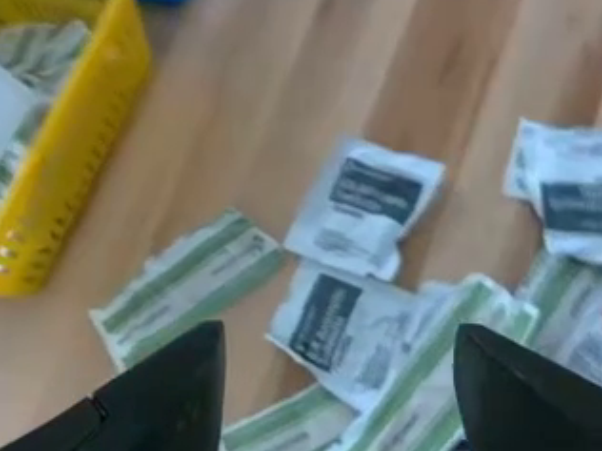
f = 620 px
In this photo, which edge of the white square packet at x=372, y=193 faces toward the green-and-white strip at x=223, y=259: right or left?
left

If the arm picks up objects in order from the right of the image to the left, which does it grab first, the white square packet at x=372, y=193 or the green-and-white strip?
the white square packet

